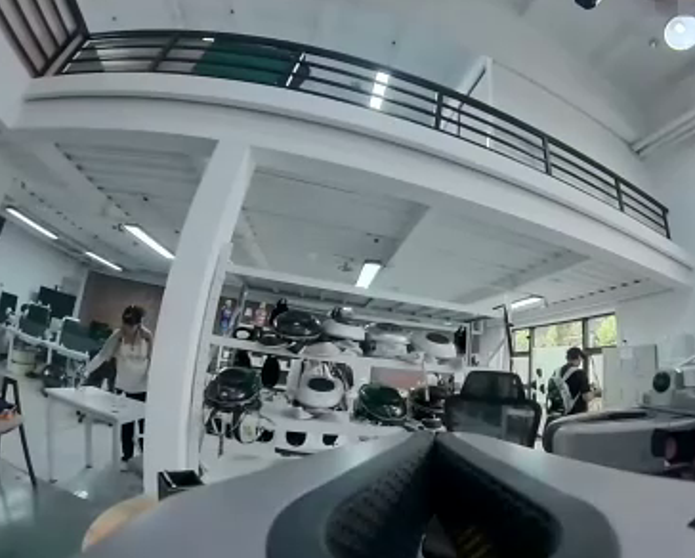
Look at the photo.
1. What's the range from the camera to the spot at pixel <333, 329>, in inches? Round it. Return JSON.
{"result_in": 73}
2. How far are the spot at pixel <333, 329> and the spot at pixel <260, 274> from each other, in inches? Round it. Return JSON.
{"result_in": 22}
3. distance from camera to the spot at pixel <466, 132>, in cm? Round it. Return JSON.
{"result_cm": 240}
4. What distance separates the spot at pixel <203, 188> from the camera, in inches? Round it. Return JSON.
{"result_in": 69}
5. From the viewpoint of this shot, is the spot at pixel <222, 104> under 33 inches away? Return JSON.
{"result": false}
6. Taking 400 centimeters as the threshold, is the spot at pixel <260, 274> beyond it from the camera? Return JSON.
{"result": false}
